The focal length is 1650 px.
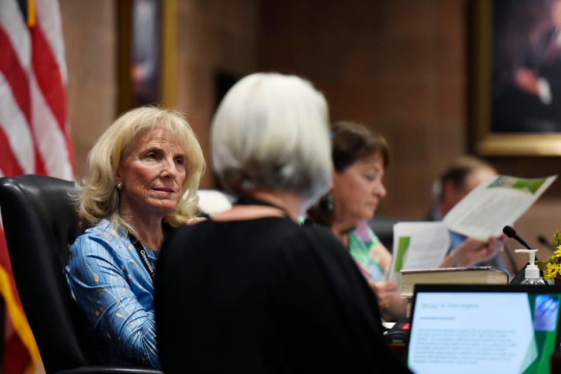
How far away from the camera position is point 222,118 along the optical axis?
3078mm

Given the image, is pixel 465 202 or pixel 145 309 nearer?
pixel 145 309

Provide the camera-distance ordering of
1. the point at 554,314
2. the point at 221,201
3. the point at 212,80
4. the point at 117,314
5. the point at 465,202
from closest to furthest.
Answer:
the point at 554,314 → the point at 117,314 → the point at 465,202 → the point at 221,201 → the point at 212,80

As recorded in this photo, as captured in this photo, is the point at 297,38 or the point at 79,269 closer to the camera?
the point at 79,269

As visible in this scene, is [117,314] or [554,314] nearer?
[554,314]

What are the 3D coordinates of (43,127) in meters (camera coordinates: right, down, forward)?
(-1.10, -0.28, 7.68)

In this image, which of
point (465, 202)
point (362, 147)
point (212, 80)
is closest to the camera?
point (465, 202)

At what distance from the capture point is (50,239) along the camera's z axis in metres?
4.68

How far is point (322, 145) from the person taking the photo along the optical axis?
2994 mm

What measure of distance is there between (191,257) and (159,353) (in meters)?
0.28

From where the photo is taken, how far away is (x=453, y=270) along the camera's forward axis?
4660 mm

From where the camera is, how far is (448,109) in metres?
14.7

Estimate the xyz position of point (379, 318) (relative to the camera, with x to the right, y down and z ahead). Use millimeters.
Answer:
(179, 237, 2982)

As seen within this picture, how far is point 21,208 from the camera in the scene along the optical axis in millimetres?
4555

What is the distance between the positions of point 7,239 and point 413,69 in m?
10.6

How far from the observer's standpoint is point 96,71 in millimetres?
10453

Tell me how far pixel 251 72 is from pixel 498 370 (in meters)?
12.1

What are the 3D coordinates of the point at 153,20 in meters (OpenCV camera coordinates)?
(-0.89, -1.17, 11.58)

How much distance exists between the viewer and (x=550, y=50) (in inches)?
550

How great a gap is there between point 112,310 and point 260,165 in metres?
1.60

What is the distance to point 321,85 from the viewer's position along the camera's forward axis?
1541cm

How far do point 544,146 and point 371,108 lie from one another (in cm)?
181

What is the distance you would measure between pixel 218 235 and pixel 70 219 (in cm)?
194
